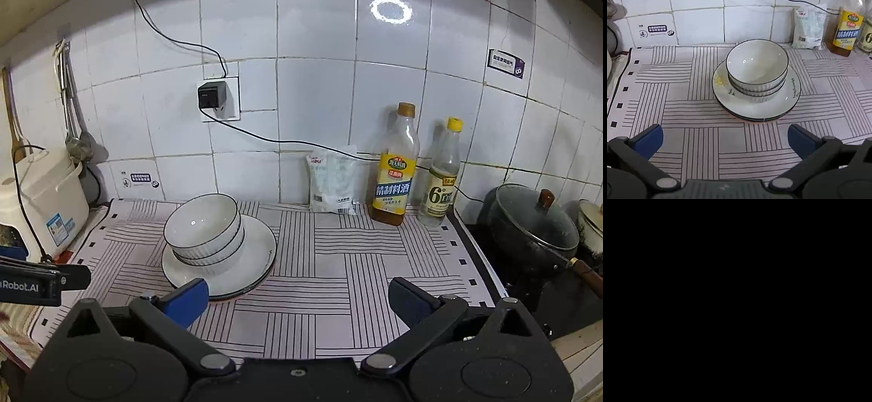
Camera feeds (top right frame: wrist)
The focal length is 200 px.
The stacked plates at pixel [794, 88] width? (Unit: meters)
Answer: 0.165 m.
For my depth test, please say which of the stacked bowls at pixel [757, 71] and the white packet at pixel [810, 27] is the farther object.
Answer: The white packet.
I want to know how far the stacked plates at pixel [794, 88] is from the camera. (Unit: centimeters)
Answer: 43.7 cm.
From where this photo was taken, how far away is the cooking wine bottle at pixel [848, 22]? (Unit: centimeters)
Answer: 49.0 cm.
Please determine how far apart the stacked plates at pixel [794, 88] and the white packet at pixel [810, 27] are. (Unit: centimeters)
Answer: 22.4 cm.
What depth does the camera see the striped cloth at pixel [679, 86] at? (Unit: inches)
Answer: 19.7 in.
